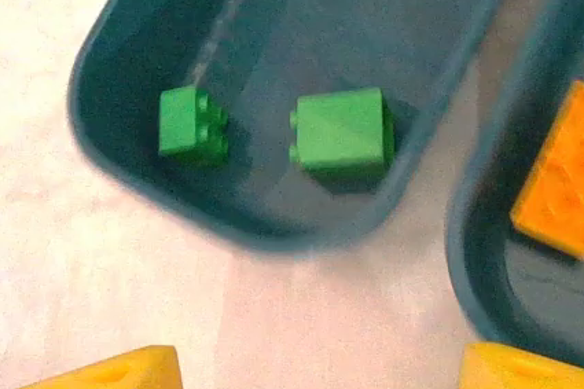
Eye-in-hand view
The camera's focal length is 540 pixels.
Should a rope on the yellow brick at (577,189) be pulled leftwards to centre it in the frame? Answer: yes
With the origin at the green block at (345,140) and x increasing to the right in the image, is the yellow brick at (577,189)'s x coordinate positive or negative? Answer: positive
